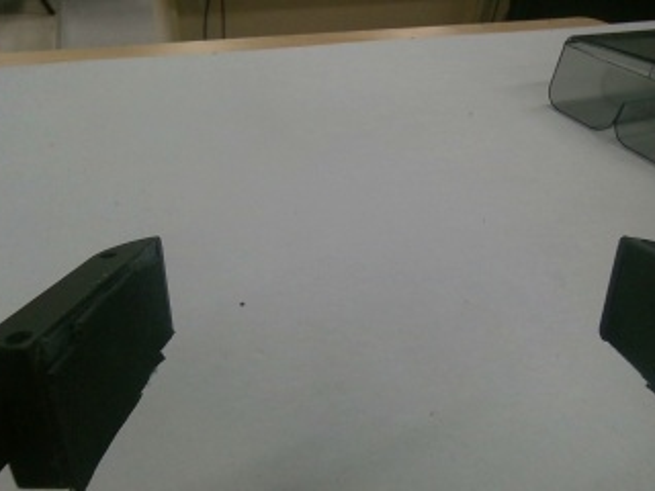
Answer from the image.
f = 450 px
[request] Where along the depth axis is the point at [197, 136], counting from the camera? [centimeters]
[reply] approx. 26.2 cm
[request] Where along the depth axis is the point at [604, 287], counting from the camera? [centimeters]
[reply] approx. 18.8 cm
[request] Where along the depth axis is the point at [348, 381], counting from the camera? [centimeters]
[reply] approx. 14.3 cm
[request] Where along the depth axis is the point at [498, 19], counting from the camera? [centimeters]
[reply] approx. 159.7 cm
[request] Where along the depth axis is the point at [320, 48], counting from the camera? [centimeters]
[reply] approx. 41.2 cm
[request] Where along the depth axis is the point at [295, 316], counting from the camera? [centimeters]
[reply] approx. 16.3 cm
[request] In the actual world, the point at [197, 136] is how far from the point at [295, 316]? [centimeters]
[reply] approx. 14.8 cm
